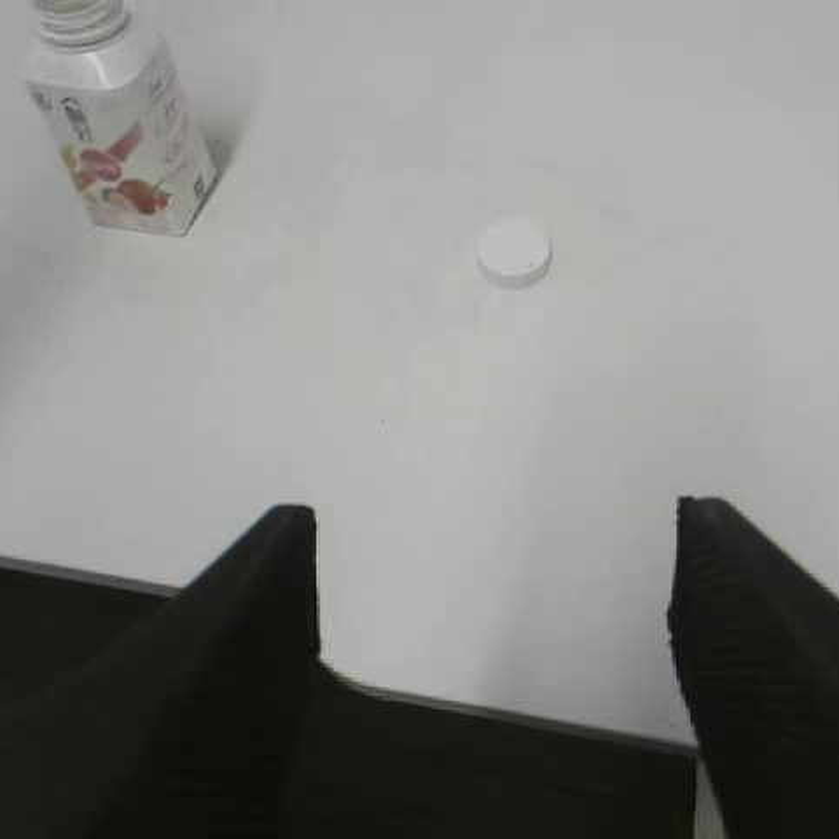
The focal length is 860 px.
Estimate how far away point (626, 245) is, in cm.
39.9
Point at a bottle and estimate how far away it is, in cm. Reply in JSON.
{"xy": [107, 95], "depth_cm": 33.2}
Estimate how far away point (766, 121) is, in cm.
44.5
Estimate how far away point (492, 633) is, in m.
0.297
